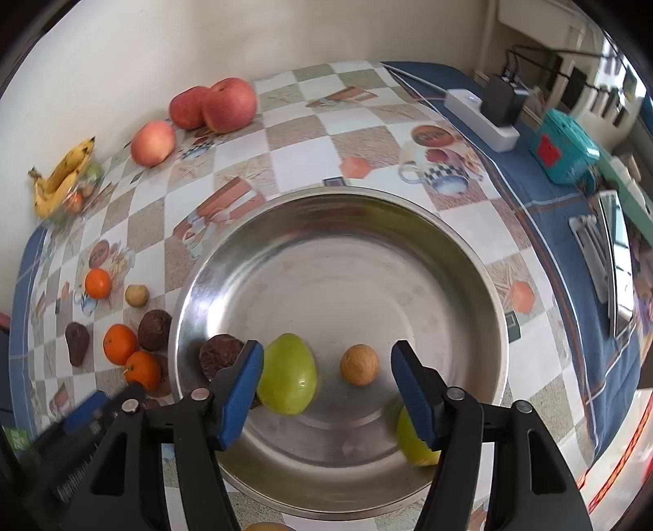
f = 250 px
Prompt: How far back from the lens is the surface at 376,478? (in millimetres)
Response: 132

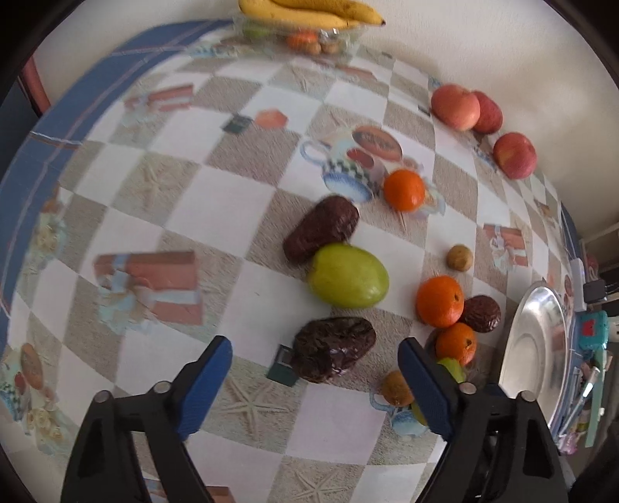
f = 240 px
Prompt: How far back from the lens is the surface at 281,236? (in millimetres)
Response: 169

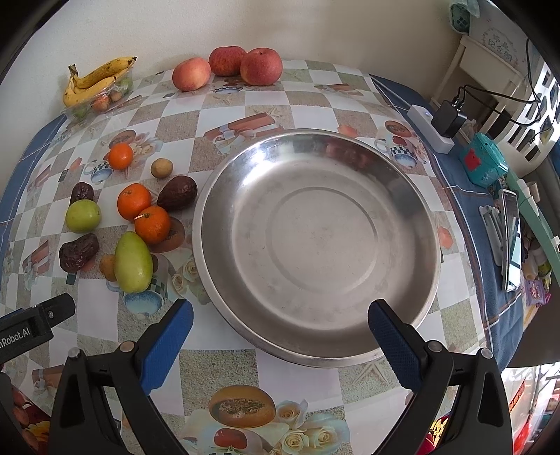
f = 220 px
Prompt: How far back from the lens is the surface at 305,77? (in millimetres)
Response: 358

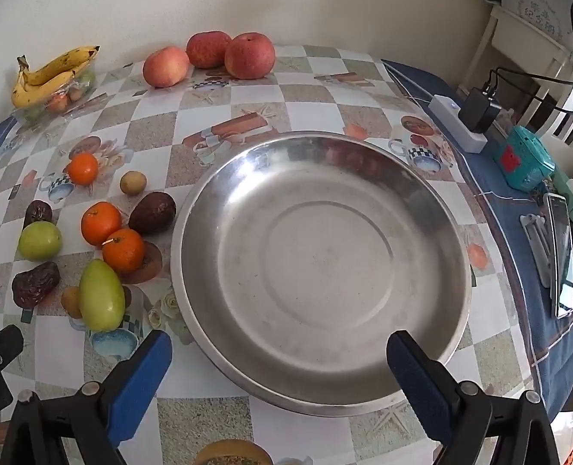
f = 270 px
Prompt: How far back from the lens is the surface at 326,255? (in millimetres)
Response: 219

